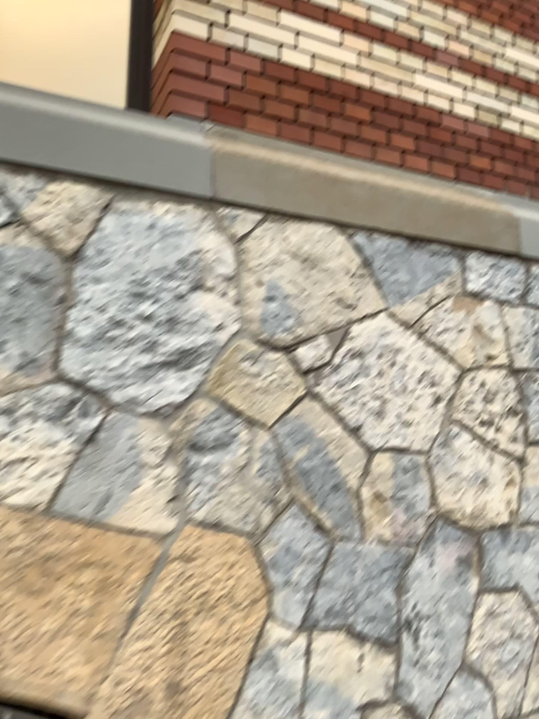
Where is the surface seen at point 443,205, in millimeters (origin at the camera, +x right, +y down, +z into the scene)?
(639, -535, 2189)

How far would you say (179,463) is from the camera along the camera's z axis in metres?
1.60

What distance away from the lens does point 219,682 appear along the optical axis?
156cm

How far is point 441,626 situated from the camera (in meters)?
1.89

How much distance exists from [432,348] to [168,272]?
95cm

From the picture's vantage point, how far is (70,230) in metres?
1.58

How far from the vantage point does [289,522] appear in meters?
1.72

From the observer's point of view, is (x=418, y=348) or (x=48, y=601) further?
(x=418, y=348)

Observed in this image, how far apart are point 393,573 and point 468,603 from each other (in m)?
0.32

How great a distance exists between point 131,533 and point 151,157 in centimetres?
103

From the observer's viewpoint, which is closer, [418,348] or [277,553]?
[277,553]

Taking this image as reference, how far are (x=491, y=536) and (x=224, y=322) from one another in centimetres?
117

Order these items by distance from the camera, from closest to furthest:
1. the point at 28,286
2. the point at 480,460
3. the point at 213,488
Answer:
the point at 28,286, the point at 213,488, the point at 480,460

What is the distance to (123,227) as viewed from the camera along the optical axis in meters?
1.64

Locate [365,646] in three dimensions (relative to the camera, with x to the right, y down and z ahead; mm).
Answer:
(282, 860, 1754)

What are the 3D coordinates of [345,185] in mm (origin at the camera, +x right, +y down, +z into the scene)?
(257, -556, 2006)

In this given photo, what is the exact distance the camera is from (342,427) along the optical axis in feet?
6.07

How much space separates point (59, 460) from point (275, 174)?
1075 mm

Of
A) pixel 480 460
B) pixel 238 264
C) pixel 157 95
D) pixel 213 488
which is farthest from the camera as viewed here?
pixel 480 460

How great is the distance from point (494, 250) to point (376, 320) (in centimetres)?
62

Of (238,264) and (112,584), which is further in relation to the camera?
(238,264)

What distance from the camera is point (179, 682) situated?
1511 millimetres

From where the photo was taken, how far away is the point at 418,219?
213 cm
